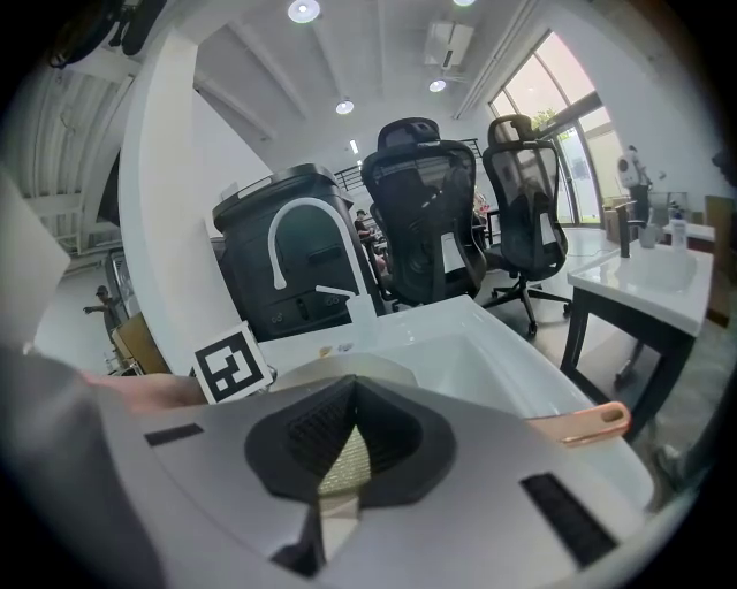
<question>The surface at (407,231) is further than the surface at (492,315) by how much? Reply in plain English.</question>
<answer>By about 399 mm.</answer>
<question>please estimate depth for the surface at (251,181)
Reply in plain English.</question>
<answer>I'd say 2004 mm.</answer>
<question>So how far away from us is the surface at (378,311) in this picture? Reply in plain English.</question>
<answer>Depth: 684 mm.</answer>
<question>Out of the surface at (341,204) and the surface at (440,342), which one is the farther away? Reply in plain English.</question>
<answer>The surface at (341,204), by depth.</answer>
<question>Let me know the depth of the surface at (219,326). Reply in plain English.</question>
<answer>Close to 472 mm.</answer>
<question>The surface at (378,311) is how far from the surface at (341,204)? Reply in plain English.</question>
<answer>I'd say 439 mm.</answer>
